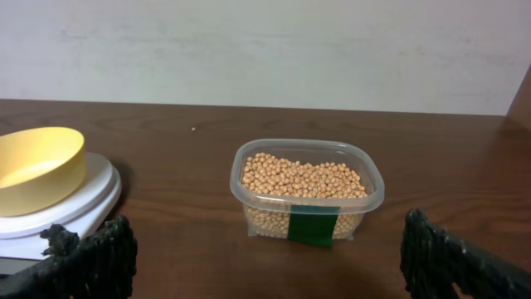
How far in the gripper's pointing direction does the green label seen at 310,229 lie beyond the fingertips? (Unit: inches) 5.8 in.
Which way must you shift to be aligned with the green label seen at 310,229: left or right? Right.
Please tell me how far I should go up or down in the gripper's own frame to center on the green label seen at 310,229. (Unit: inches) Down 4.8 in.
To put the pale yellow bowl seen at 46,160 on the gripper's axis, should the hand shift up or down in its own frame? Down.
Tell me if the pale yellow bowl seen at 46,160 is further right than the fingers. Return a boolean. False
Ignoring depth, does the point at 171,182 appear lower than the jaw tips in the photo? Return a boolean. False.
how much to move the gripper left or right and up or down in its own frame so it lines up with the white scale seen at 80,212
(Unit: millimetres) Left 198 mm; down 111 mm.
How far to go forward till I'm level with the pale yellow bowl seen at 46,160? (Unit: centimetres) 22.0 cm.
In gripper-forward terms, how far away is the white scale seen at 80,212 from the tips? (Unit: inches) 6.3 in.
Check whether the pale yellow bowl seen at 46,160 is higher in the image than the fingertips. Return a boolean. True.
